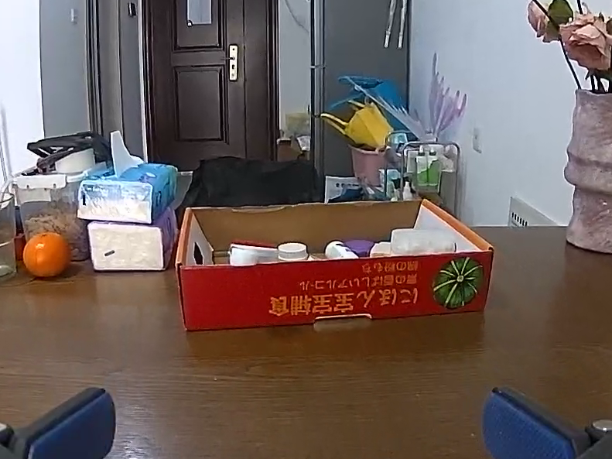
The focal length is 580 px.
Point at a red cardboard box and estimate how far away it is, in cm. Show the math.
Pixel: (219, 294)
Opposite edges: (177, 270), (492, 252)
Size in the image = sqrt((492 - 177)**2 + (270 - 252)**2) = 316 px
True size ~ 31.9 cm
Distance = focal length * true size / size in the image = 580 * 31.9 / 316 = 58.6 cm
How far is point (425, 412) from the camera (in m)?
0.431
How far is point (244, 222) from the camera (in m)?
0.762
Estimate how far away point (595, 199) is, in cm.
77.1
